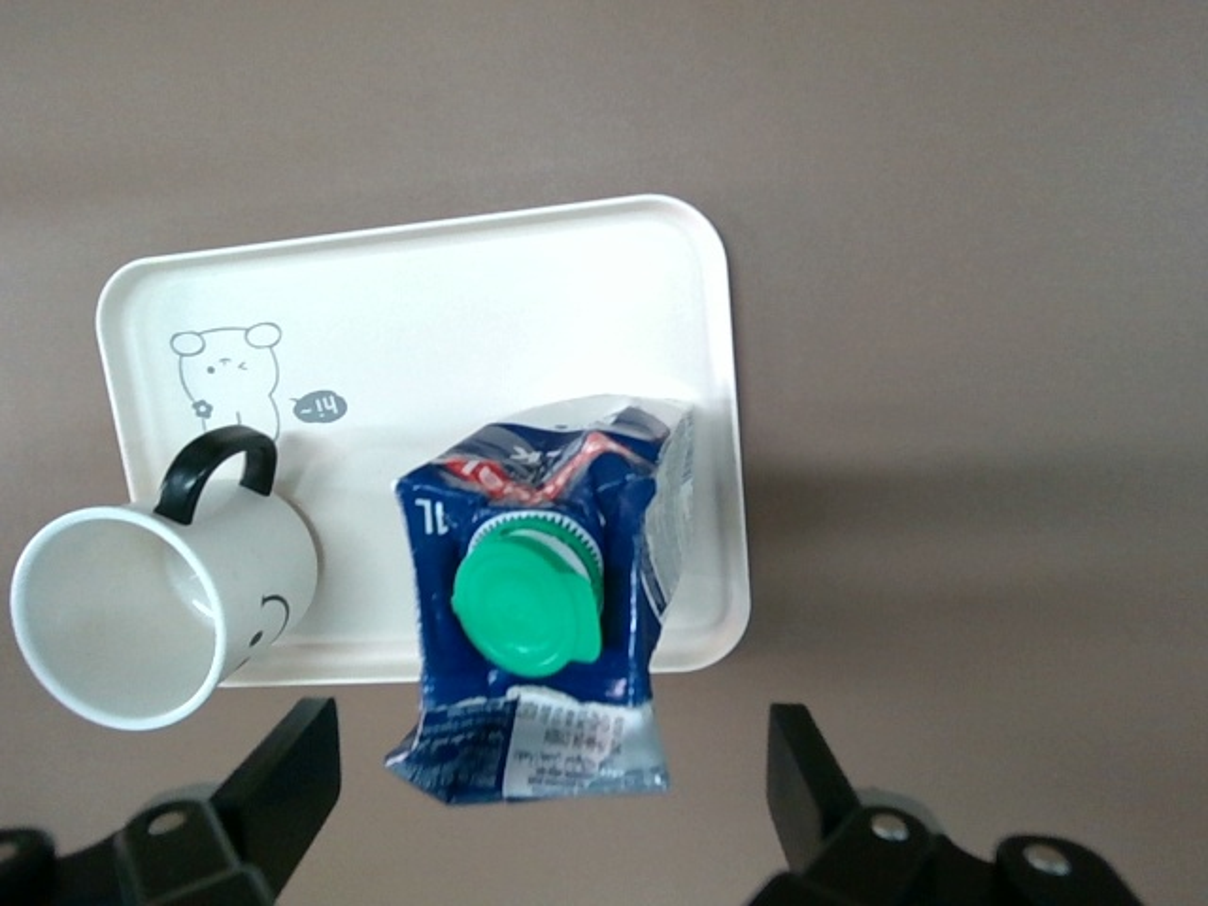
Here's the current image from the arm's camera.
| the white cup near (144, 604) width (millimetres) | 80 |
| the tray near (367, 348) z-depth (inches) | 13.9 |
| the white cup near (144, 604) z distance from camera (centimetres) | 35.2 |
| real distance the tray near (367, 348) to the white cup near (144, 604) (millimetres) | 165 |
